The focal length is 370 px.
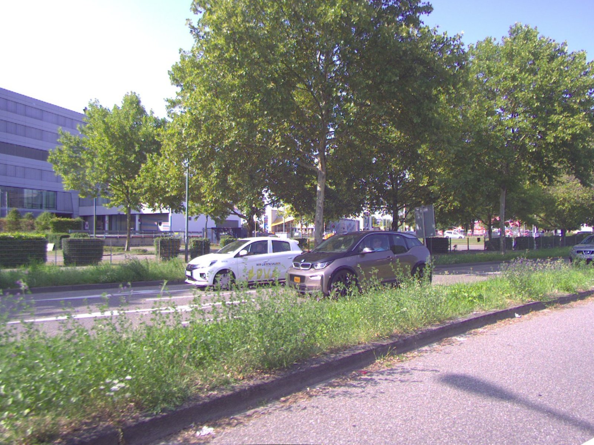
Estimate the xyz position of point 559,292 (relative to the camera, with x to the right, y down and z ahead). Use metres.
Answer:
(5.46, 1.41, 7.87)

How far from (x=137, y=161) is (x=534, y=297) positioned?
28.7 meters

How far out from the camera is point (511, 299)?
698 centimetres

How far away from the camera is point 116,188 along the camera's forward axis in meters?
33.1

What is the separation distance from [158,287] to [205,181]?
11765 millimetres

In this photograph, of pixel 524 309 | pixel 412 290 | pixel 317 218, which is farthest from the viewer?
pixel 317 218

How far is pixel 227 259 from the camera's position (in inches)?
402

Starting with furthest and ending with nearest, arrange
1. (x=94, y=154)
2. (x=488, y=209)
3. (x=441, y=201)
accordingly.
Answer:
(x=488, y=209), (x=94, y=154), (x=441, y=201)

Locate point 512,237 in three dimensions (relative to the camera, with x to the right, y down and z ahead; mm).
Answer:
(23129, 1516, 40430)

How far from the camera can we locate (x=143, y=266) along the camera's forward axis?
41.9 ft

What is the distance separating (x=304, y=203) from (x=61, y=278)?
17.1 meters

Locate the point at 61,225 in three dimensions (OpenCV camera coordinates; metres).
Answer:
(-26.50, 0.30, 39.89)

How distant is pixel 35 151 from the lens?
6666 centimetres

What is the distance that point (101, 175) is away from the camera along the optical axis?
28.1 metres

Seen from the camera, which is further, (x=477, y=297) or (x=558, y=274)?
(x=558, y=274)

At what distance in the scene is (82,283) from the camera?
10.3 metres

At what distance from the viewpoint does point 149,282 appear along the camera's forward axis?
11323 mm

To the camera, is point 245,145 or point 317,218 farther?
point 245,145

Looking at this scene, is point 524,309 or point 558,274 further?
point 558,274

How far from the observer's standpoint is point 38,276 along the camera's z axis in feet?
33.8

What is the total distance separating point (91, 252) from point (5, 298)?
11102mm

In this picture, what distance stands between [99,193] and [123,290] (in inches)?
1195

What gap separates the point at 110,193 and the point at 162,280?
23603 millimetres
